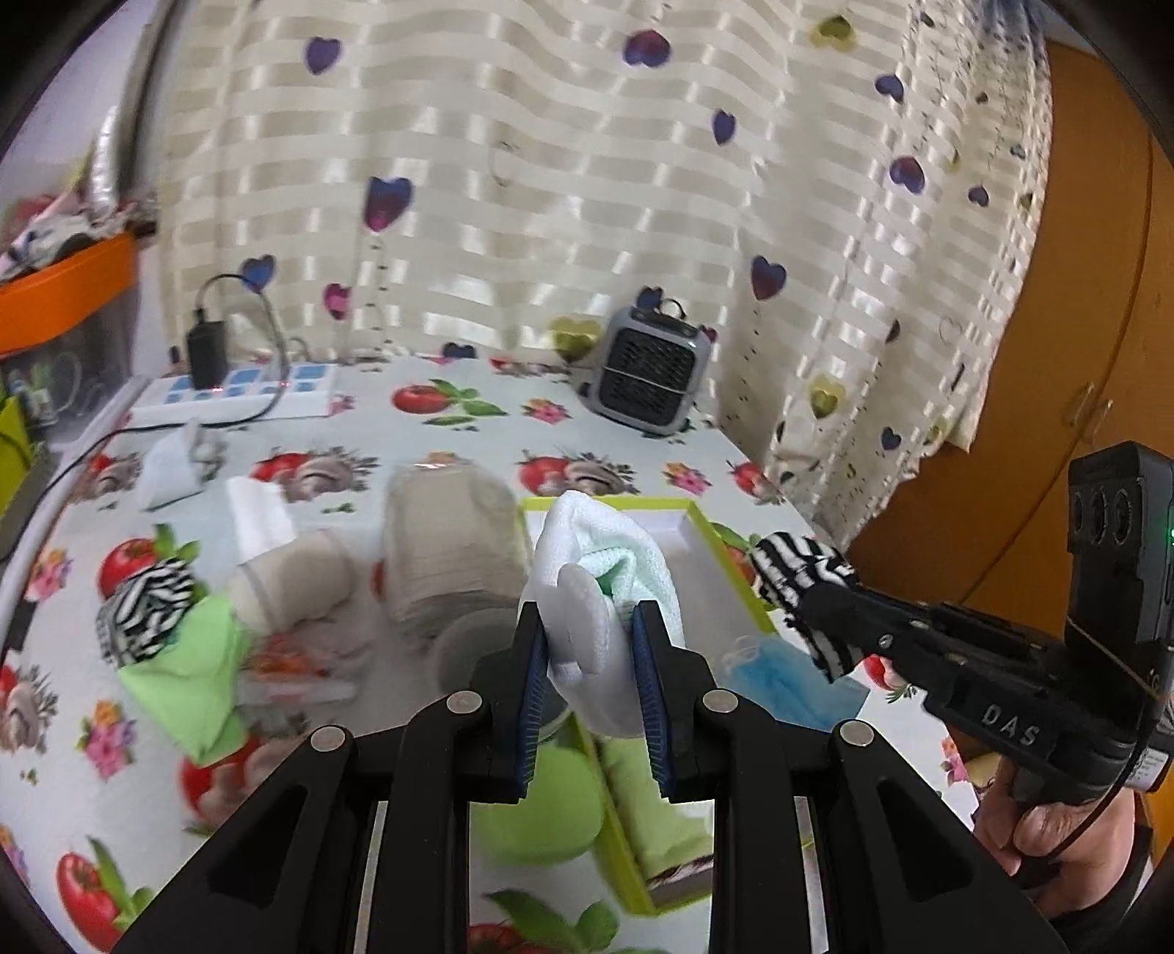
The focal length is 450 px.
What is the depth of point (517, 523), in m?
0.291
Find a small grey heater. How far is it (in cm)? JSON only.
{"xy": [650, 356], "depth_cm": 46.9}
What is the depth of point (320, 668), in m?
0.204
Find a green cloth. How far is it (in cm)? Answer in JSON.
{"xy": [666, 839], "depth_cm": 16.4}
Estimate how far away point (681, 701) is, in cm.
7.8
